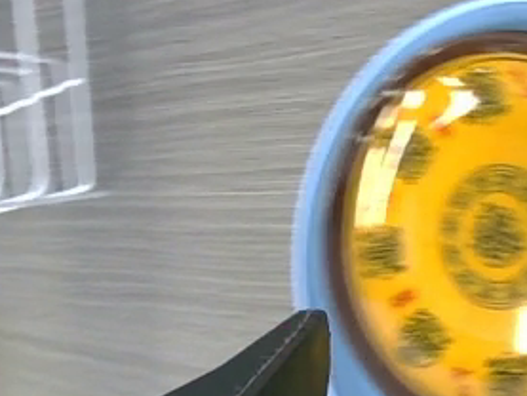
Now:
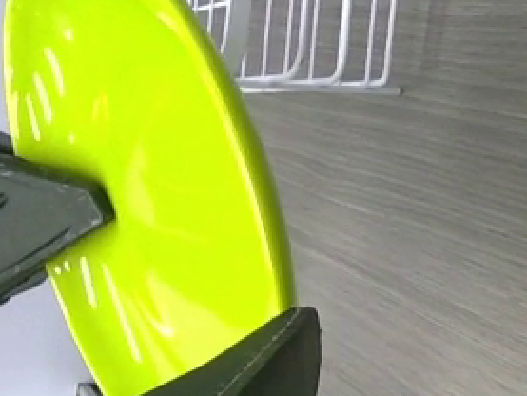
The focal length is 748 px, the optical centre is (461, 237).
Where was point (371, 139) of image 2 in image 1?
[90, 239]
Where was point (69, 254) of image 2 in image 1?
out of view
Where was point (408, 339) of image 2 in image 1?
out of view
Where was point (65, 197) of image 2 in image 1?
out of view
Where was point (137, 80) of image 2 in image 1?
out of view
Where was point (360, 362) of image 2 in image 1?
out of view
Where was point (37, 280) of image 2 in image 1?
out of view
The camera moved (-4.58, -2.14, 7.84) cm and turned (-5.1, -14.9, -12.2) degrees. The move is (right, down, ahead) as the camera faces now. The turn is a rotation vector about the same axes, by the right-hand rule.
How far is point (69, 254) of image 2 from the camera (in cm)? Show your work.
Match in image 1: out of view, so can't triangulate
Estimated depth ≈ 24.6 cm
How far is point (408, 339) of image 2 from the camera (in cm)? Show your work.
Match in image 1: out of view, so can't triangulate
Estimated depth ≈ 38.7 cm
